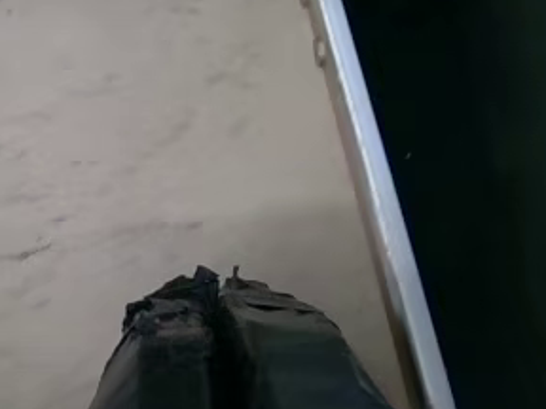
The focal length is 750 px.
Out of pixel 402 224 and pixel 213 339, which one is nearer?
pixel 213 339

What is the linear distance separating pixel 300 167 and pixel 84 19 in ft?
0.149

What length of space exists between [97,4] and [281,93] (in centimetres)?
3.6

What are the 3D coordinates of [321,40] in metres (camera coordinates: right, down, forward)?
(0.007, -0.025, 0.121)

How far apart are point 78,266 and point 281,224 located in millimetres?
30

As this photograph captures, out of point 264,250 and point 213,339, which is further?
point 264,250

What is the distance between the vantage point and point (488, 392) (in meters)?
0.099

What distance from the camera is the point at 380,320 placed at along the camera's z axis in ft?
0.346

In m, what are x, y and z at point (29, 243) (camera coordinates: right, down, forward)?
(-0.037, 0.006, 0.110)

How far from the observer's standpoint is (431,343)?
10.1 cm

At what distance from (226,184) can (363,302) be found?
0.026m

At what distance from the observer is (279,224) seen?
0.361 ft

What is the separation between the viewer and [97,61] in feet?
0.399

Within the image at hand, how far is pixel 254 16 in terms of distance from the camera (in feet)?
0.402

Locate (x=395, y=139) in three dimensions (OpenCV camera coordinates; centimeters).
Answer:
(1.7, -0.9, 11.3)

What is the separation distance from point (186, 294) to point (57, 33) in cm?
5.6

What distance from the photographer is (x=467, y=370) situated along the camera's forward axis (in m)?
0.100

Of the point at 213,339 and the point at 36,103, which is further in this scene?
the point at 36,103

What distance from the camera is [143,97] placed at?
0.119 m

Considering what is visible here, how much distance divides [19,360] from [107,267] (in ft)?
0.061

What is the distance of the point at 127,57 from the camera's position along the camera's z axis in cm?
12.2
